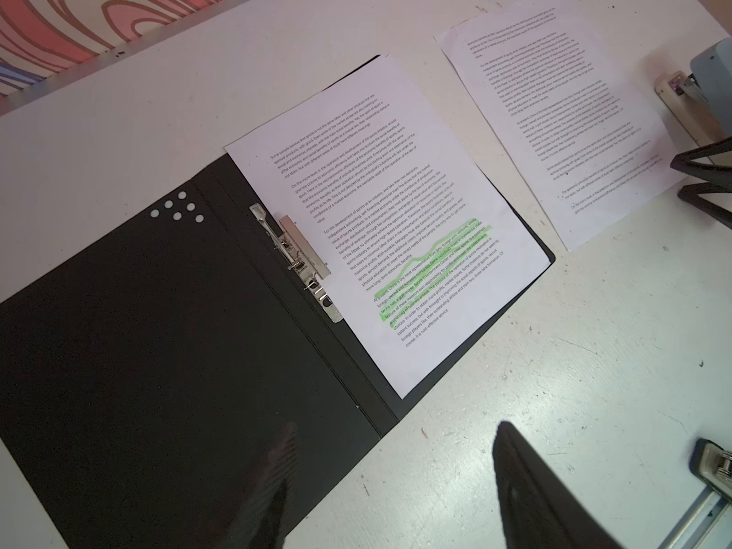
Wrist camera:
Prompt: At what distance from the camera does the folder at (x=139, y=379) appear?
Response: Depth: 0.291 metres.

Prompt: At what distance from the camera does the spot at (x=655, y=278) appear?
Response: Depth: 0.320 metres.

Prompt: At what distance from the camera does the grey stapler at (x=719, y=85) appear?
Response: Depth: 0.316 metres.

Prompt: At what distance from the camera does the spot at (x=405, y=36) appear?
Response: Depth: 0.372 metres.

Prompt: At what distance from the camera does the spot at (x=437, y=511) appear?
Response: Depth: 0.275 metres.

Prompt: At what distance from the camera does the spot at (x=138, y=28) appear?
Response: Depth: 0.370 metres.

Prompt: How do the spot at (x=318, y=34) and the spot at (x=617, y=498) compare, which is closer to the camera?
Response: The spot at (x=617, y=498) is nearer the lens.

